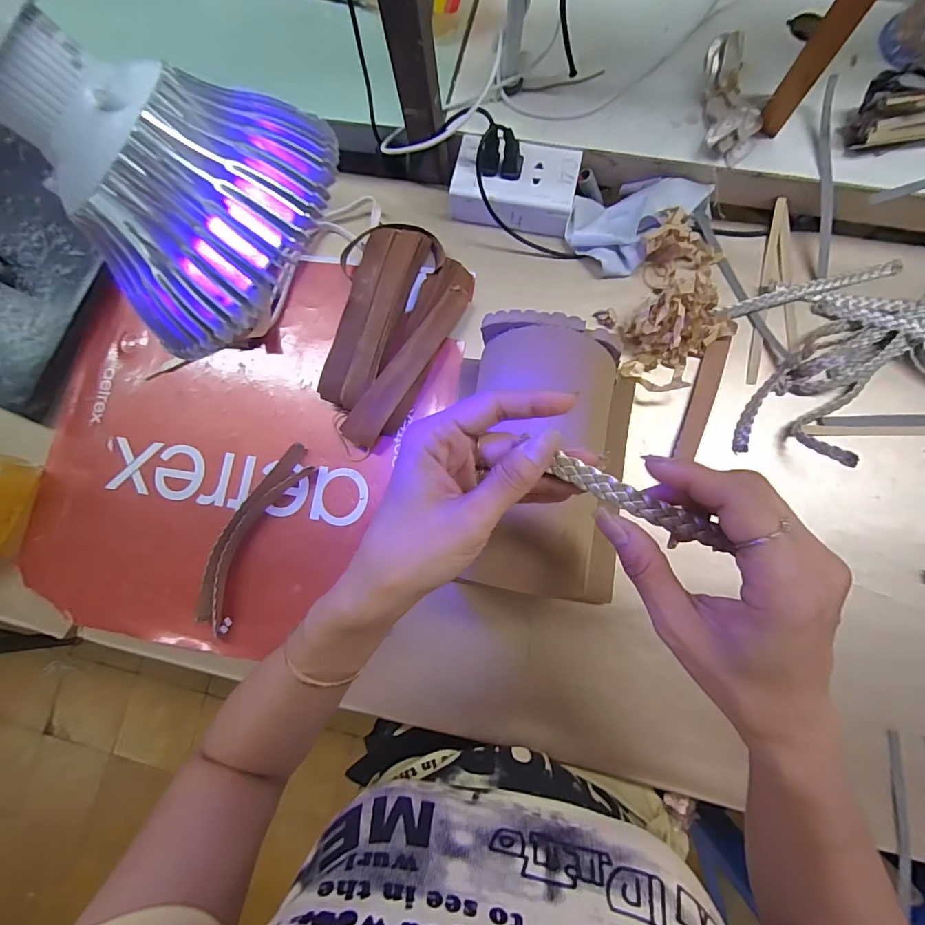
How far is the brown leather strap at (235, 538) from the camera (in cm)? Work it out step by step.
Opposite edges: (302, 444), (197, 621)
True span ~ 19.6 cm
Span in the image = sqrt((302 - 197)**2 + (621 - 444)**2) = 206 px
Focal length ~ 430 px
Depth = focal length * true span / span in the image = 430 * 19.6 / 206 = 40.9 cm
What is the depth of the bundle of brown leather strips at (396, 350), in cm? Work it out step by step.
Opposite edges: (443, 249), (341, 433)
True span ~ 20.6 cm
Span in the image = sqrt((443 - 341)**2 + (433 - 249)**2) = 210 px
Depth = focal length * true span / span in the image = 430 * 20.6 / 210 = 42.2 cm
